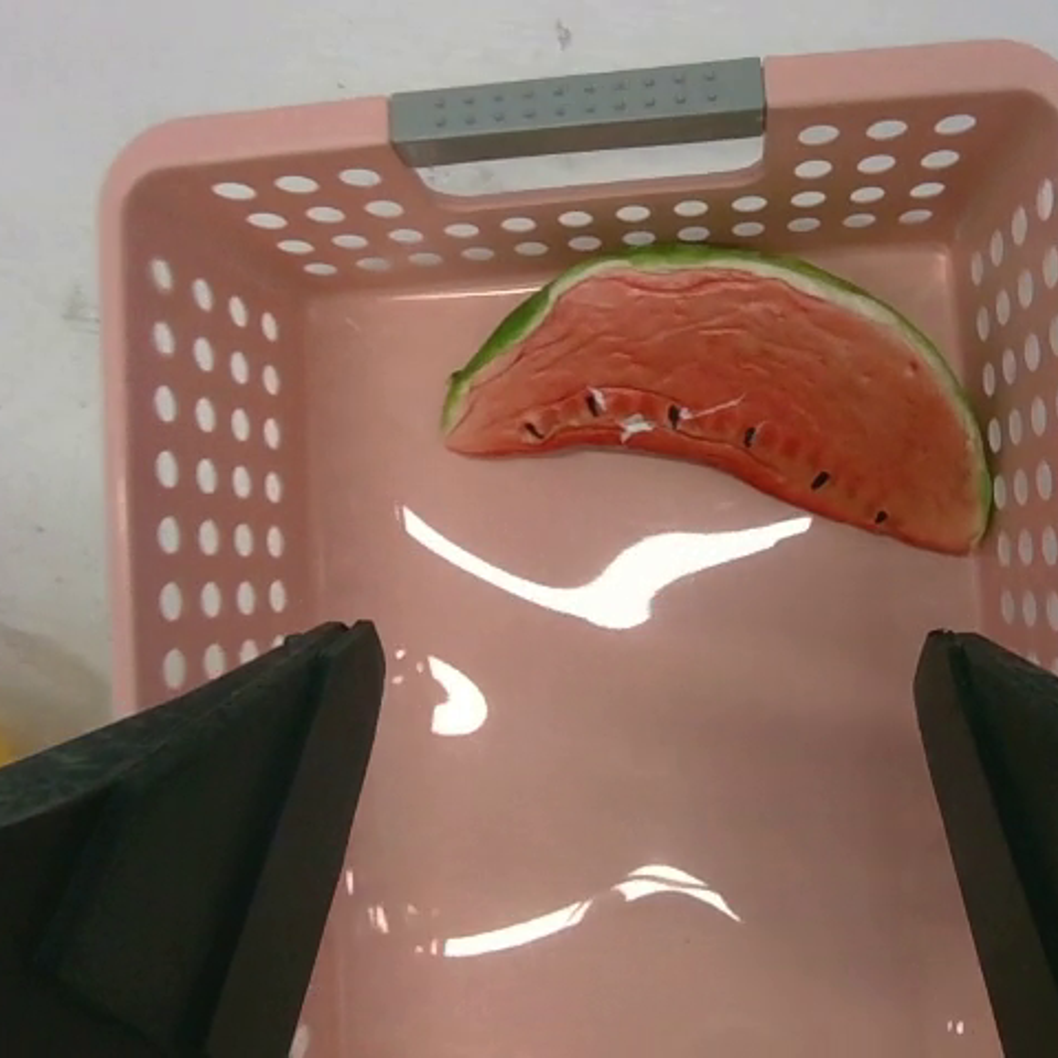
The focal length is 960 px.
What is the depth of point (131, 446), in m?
0.202
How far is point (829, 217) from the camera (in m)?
0.249
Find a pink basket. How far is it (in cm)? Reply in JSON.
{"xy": [649, 876], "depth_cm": 26.9}
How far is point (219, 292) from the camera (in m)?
0.237
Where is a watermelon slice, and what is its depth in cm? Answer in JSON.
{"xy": [702, 353], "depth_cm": 24.4}
